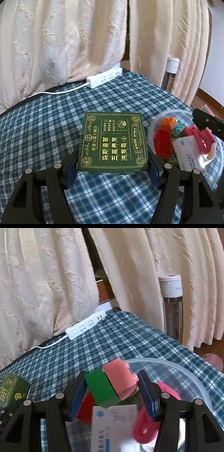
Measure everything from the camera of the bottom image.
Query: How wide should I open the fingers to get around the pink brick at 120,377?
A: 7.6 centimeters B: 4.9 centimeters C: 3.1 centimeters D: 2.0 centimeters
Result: D
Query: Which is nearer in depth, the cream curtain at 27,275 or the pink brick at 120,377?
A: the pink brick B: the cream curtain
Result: A
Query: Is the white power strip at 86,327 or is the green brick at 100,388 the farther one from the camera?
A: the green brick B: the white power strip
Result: B
